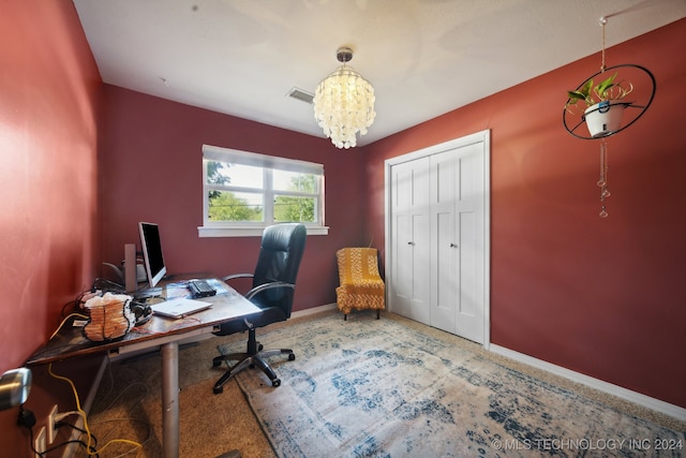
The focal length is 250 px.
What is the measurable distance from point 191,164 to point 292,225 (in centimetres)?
139

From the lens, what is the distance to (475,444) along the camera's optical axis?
136 centimetres

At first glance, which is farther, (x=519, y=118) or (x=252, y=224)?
(x=252, y=224)

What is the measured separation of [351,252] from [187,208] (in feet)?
6.62

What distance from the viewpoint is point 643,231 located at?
165cm

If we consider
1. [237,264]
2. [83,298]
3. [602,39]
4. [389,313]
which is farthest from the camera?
[389,313]

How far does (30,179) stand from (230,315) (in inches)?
37.7

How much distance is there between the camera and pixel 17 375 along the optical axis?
58 cm

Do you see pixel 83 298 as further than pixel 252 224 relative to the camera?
No

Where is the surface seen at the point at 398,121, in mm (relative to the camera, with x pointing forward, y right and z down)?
(3018, 665, -1291)

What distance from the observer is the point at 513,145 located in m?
2.26

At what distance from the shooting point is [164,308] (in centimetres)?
131

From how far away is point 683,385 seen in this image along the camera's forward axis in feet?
4.99

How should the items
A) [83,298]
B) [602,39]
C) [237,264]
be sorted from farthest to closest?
[237,264] → [602,39] → [83,298]

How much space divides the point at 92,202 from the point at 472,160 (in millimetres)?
3301

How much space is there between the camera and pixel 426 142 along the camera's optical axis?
298 centimetres

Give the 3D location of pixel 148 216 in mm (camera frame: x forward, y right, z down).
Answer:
(2355, -1829, -121)

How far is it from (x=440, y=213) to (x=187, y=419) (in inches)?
110

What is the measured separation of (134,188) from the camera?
7.52 ft

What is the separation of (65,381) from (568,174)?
11.3 feet

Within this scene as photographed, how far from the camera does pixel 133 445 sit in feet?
4.40

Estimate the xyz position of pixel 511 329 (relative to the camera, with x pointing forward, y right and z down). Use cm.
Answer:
(226, 153, 91)
